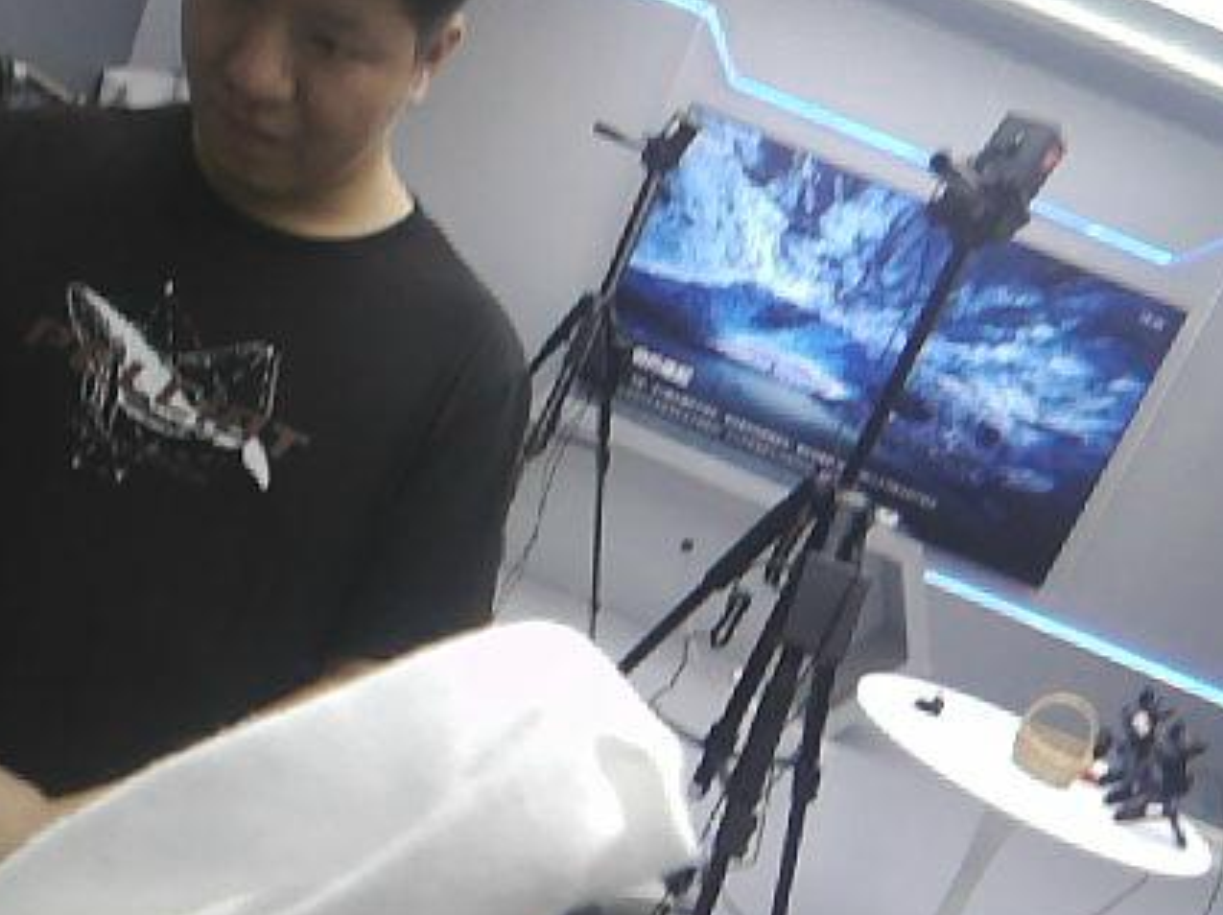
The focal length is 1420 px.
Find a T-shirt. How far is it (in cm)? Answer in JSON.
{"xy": [220, 438], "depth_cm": 93.6}
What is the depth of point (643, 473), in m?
5.392
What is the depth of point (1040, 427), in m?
5.036
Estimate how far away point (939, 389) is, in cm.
510.6
